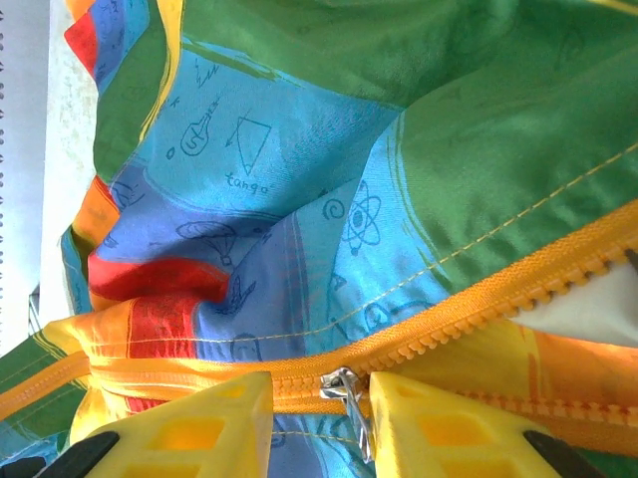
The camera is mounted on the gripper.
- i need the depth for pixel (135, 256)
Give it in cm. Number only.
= 16.7
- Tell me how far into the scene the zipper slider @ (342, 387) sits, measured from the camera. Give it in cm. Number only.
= 9.5
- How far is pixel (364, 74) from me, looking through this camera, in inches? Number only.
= 4.1
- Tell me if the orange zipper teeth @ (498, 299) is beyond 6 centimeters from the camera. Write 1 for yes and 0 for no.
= 1
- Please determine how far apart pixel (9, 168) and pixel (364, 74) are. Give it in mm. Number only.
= 627
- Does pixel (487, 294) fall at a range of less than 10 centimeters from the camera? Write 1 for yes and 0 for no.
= 1
